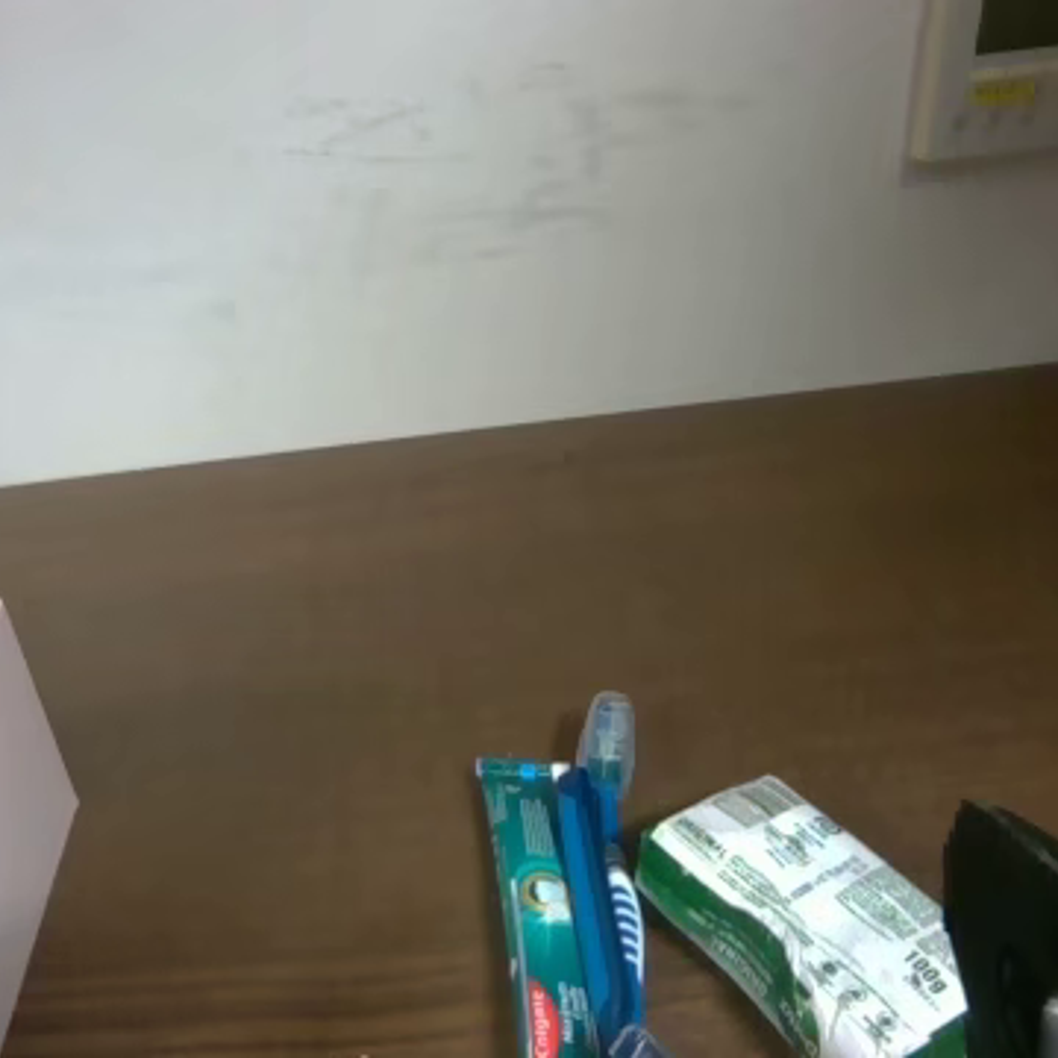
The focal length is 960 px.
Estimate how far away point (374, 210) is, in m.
0.560
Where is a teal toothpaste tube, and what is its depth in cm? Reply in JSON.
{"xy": [518, 780], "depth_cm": 32.9}
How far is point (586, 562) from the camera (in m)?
0.474
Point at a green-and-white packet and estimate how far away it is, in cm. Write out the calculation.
Location: (818, 927)
Endpoints: (754, 995), (885, 864)
Size in pixels = √((885 − 754)² + (995 − 864)²) = 185 px
True size ≈ 5.1 cm
Distance from the camera = focal length × true size ÷ size in pixels = 960 × 5.1 ÷ 185 = 26.5 cm
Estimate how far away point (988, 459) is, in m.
0.525
